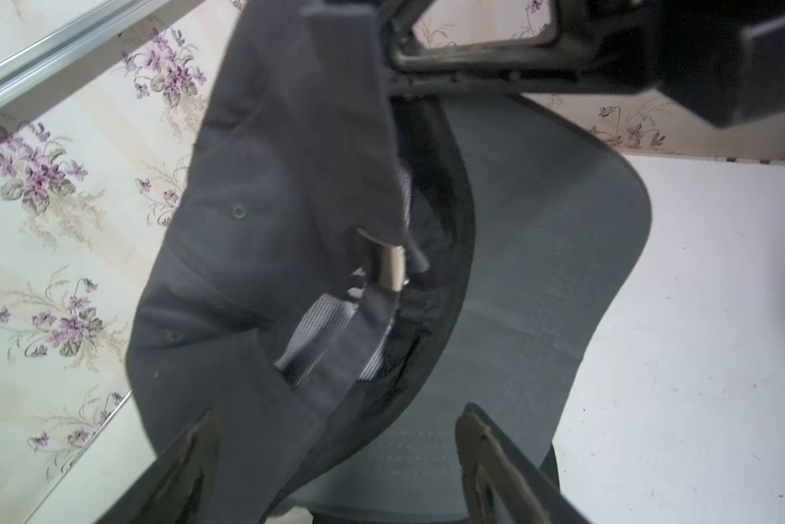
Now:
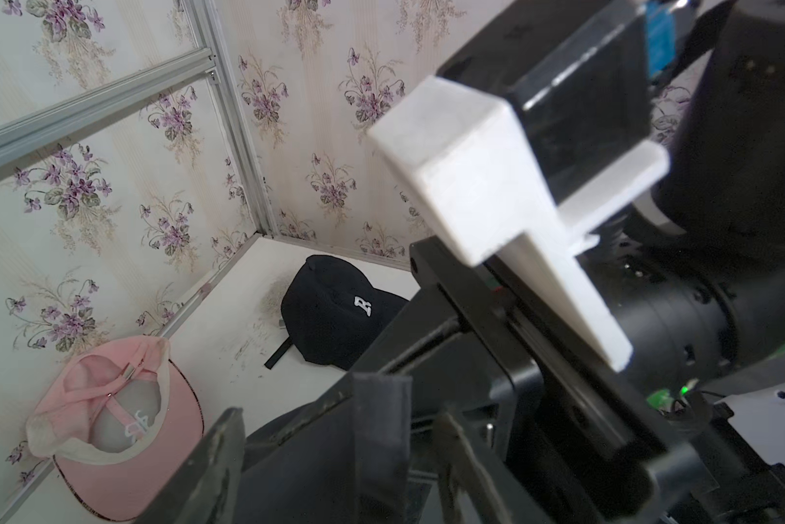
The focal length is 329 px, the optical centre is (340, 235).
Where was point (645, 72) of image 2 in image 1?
moved
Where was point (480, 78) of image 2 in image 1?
moved
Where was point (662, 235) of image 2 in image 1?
moved
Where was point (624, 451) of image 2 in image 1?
moved
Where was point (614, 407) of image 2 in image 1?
moved
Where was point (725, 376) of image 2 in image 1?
moved
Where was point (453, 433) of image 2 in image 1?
on the gripper
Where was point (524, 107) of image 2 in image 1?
moved
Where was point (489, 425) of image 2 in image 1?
moved
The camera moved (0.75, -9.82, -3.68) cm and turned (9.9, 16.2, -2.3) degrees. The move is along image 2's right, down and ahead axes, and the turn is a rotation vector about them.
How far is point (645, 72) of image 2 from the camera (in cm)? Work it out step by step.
In image 1: it moved, so can't triangulate
Depth by eye ~ 5.8 cm
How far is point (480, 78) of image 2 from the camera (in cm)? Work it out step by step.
In image 1: it moved, so can't triangulate
Depth by eye ~ 6.5 cm
